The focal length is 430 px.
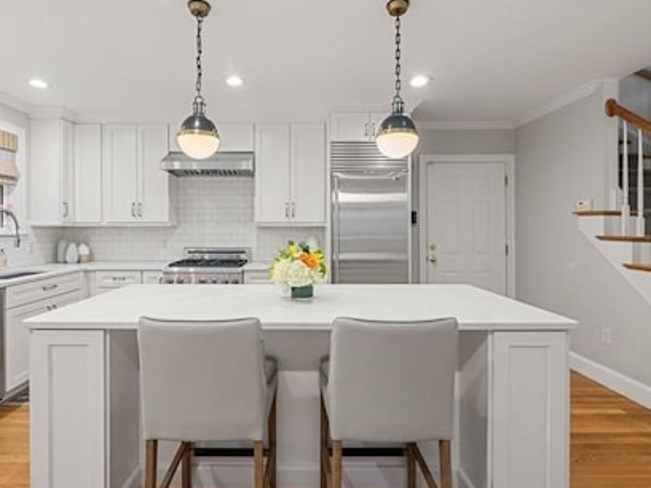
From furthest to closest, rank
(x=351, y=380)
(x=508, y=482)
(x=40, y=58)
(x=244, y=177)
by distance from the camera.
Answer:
1. (x=244, y=177)
2. (x=40, y=58)
3. (x=508, y=482)
4. (x=351, y=380)

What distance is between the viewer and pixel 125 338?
1915 mm

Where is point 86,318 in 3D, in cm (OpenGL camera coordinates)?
(-99, -30, -173)

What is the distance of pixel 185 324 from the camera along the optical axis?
1483mm

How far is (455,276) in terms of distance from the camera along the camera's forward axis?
4.97 metres

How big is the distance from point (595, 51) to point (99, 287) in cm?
453

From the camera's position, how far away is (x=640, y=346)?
3.37 metres

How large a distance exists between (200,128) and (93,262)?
121 inches

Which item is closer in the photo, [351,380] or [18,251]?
[351,380]

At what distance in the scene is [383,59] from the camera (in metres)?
3.04

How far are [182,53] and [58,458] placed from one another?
96.5 inches

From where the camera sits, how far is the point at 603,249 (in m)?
3.63

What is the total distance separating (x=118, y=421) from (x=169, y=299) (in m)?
0.60

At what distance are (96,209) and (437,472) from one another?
13.0 ft

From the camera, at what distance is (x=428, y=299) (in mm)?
2321

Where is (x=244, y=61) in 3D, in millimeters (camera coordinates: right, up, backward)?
(-586, 1310, -3022)

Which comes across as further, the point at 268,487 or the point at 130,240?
the point at 130,240

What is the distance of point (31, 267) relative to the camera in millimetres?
4009

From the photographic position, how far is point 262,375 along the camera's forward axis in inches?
62.7

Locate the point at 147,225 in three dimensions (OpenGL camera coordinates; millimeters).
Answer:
(-1944, 203, -4572)

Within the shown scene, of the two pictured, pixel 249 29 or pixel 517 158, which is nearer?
pixel 249 29

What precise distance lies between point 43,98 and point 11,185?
0.90 m

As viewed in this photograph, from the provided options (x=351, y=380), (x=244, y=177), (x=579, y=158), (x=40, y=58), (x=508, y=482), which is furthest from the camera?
(x=244, y=177)
